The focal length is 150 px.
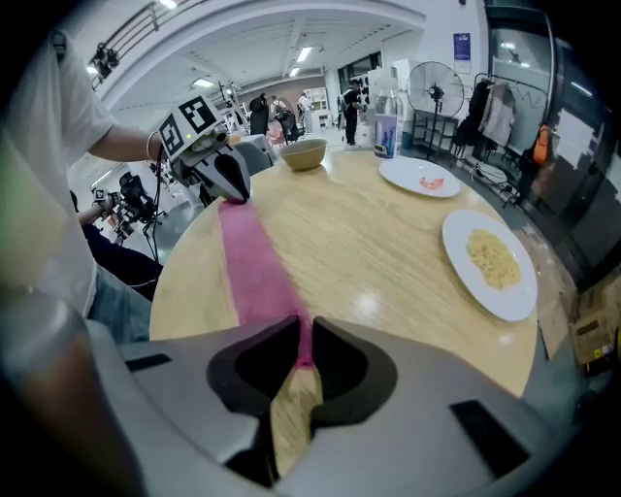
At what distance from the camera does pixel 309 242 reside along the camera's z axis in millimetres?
174

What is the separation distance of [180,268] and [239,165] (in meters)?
0.210

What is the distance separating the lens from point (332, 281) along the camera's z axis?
136 mm

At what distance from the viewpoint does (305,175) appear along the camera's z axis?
29.9 centimetres

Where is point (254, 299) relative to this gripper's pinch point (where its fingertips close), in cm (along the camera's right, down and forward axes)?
(-4.7, 0.3, 3.1)

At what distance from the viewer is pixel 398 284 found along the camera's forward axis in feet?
0.394

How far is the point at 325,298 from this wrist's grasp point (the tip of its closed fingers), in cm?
3.1

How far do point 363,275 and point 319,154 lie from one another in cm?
27.1

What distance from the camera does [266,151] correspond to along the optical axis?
0.821 meters

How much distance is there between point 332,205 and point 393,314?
0.529ft

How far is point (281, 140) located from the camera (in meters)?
3.372

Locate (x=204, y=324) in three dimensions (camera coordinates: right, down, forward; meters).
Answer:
(-0.113, 0.087, 0.127)

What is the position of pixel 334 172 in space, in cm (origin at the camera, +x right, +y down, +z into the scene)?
(5.3, -15.0, 28.3)

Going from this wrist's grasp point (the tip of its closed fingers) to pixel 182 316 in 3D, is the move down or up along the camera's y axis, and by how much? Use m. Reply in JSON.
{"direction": "down", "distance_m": 0.036}

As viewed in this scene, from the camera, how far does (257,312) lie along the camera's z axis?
0.131 meters

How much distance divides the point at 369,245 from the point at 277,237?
115mm

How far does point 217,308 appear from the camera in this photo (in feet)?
0.452

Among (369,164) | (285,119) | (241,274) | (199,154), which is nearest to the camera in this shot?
(241,274)

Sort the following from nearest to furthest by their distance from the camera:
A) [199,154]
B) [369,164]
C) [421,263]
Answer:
[421,263]
[199,154]
[369,164]

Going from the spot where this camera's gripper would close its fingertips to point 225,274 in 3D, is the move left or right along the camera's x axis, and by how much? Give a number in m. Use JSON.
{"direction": "left", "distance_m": 0.097}

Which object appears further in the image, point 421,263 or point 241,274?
point 241,274

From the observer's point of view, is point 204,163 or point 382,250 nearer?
point 382,250

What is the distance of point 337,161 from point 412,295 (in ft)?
1.061

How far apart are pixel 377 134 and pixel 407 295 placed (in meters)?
0.320

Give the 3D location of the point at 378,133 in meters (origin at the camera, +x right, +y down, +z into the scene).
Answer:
(0.149, -0.235, 0.247)

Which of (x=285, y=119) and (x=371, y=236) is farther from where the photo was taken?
(x=285, y=119)

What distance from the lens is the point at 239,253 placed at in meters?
0.181
